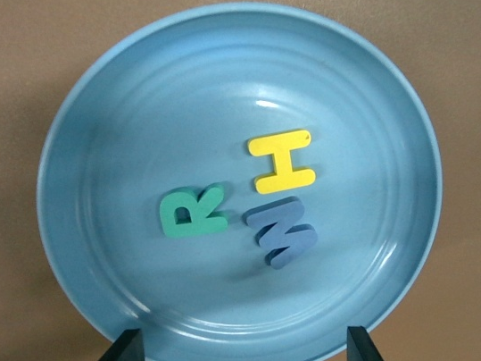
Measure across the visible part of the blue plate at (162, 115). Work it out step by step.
Real size ≈ 19.1 cm
Edges: (37, 190), (441, 190)
Size in pixels = 441 − 37 = 404 px
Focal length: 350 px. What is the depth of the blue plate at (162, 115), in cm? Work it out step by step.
Depth = focal length × real size ÷ size in pixels = 350 × 19.1 ÷ 404 = 16.5 cm
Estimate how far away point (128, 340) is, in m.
0.136
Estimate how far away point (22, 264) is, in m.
0.187
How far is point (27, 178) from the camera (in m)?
0.172
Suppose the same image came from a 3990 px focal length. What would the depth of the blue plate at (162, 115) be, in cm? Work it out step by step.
Depth = focal length × real size ÷ size in pixels = 3990 × 19.1 ÷ 404 = 188.6 cm
